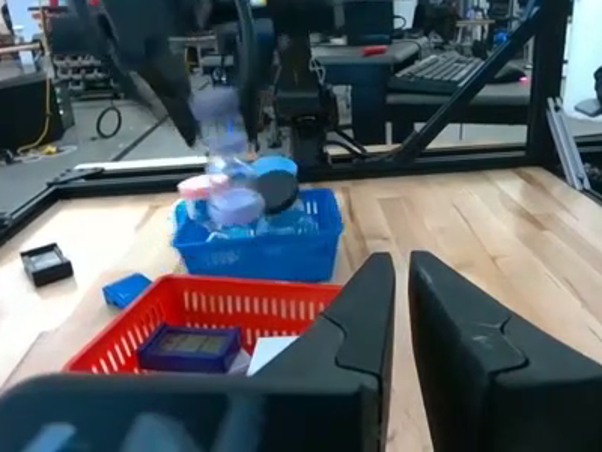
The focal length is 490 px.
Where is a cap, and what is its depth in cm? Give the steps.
Location: (279, 187)
Endpoints: (271, 172), (286, 209)
Apparent size = √((286 − 271)² + (209 − 172)²) = 40 px
Physical size ≈ 3.6 cm
Distance = focal length × physical size / apparent size = 490 × 3.6 / 40 = 44.1 cm
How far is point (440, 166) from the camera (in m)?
0.751
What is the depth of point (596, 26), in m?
3.267
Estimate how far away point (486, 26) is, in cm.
429.1
